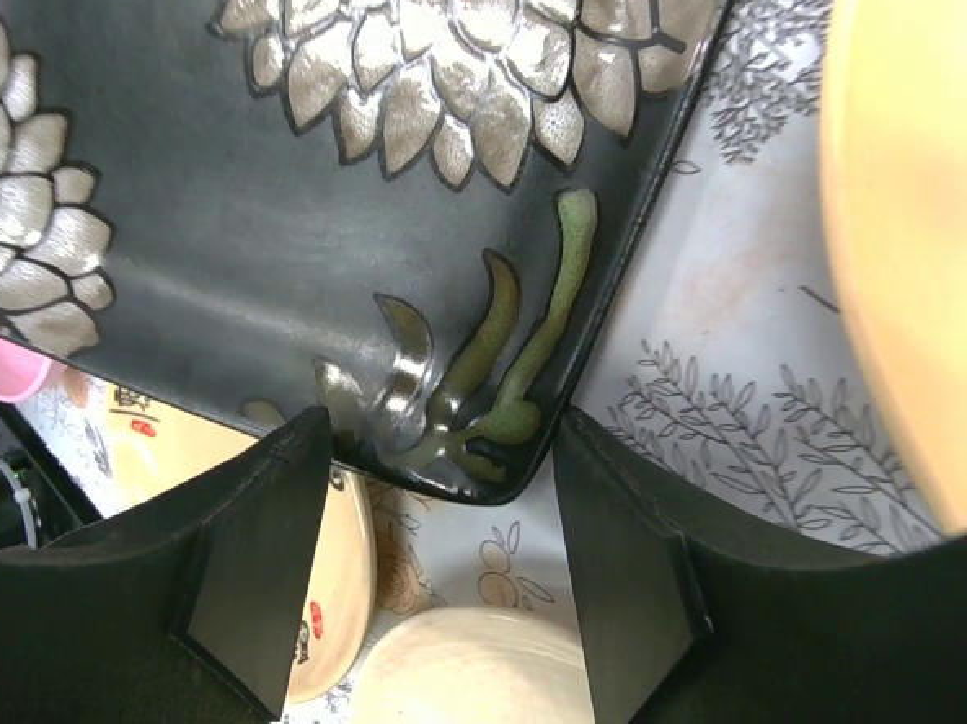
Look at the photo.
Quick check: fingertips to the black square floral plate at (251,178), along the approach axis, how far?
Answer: 4.4cm.
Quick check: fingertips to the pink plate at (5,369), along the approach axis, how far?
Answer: 11.2cm.
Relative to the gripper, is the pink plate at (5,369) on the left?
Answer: Yes.
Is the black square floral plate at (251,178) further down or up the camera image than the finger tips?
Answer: Up.
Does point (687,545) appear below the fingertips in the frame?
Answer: Yes.
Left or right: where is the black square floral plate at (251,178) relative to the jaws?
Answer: Left.
